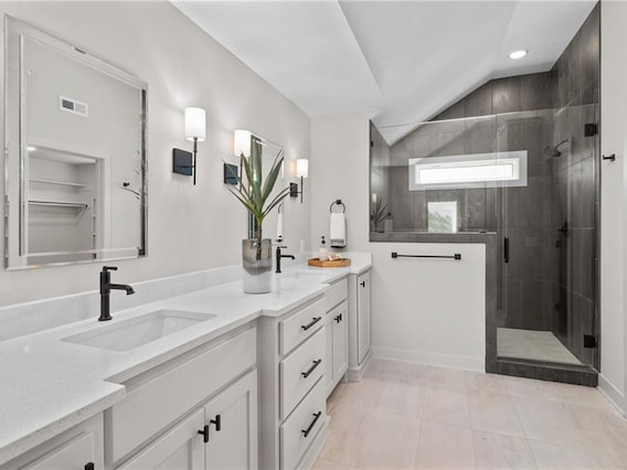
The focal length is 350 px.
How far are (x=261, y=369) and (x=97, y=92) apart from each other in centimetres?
130

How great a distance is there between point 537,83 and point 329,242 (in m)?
2.99

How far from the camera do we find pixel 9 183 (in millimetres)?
1114

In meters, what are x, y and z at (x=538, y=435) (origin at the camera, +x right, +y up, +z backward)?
(1.30, -1.16, -2.07)

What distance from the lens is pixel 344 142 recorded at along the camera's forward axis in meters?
3.50

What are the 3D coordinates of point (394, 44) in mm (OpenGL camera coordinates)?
(576, 1354, -2531)

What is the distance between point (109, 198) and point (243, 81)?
135cm

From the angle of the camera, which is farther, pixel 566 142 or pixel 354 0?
pixel 566 142

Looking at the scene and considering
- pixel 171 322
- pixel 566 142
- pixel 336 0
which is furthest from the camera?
pixel 566 142

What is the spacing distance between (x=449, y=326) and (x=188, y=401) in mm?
2610

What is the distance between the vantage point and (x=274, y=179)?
191cm

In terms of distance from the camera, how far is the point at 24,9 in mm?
1166

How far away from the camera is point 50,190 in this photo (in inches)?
48.8

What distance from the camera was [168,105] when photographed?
5.79 ft

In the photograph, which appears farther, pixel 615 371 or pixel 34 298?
pixel 615 371

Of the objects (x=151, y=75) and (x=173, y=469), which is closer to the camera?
(x=173, y=469)

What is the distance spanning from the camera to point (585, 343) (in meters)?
2.76

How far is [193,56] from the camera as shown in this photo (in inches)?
76.2

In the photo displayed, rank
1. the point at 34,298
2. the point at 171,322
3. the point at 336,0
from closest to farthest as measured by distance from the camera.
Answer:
the point at 34,298 < the point at 171,322 < the point at 336,0

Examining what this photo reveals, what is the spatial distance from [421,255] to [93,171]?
262cm

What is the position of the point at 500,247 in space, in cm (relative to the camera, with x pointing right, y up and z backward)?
(161, -11, -307)

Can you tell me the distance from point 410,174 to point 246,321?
256 centimetres

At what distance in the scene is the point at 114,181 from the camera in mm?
1480
